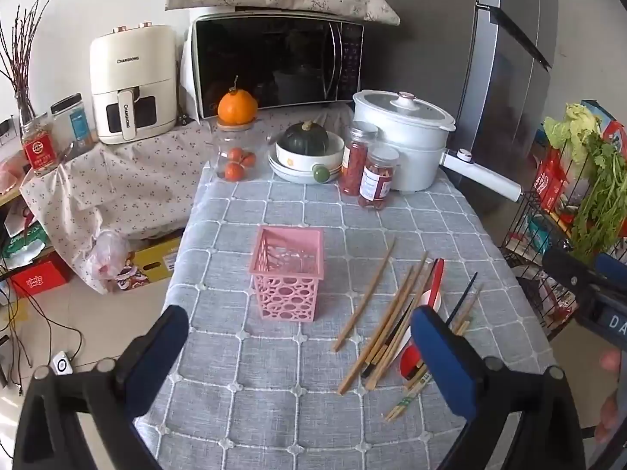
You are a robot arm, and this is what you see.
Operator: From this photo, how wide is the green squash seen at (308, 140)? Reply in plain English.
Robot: Roughly 3.8 inches.
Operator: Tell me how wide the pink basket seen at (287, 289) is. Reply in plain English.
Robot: roughly 3.0 inches
